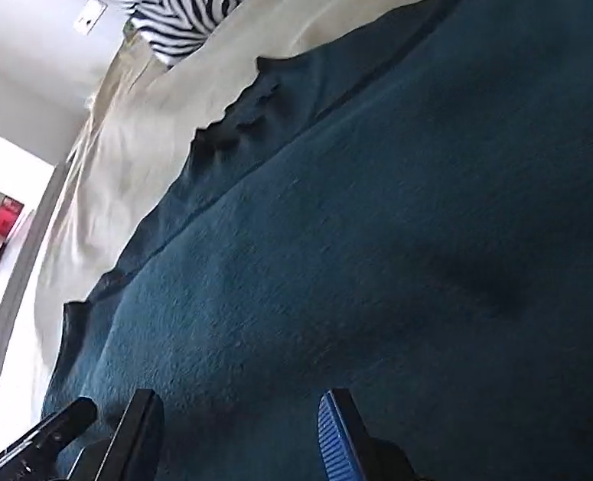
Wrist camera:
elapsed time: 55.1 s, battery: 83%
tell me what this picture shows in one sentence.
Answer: a gripper is held over a dark teal cloth spread on a cream-coloured surface, with a black and white striped item near the top.
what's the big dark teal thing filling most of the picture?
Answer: a piece of fabric, maybe a blanket
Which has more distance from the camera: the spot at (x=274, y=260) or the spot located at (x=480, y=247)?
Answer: the spot at (x=274, y=260)
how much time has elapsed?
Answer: 55.1 s
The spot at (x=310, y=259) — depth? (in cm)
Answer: about 22.1 cm
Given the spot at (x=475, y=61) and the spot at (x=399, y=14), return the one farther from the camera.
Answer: the spot at (x=399, y=14)
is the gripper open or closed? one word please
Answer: open
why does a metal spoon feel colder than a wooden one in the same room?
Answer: metal conducts heat away from your hand faster than wood does.
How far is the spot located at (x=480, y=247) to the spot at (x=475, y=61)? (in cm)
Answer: about 9.7 cm
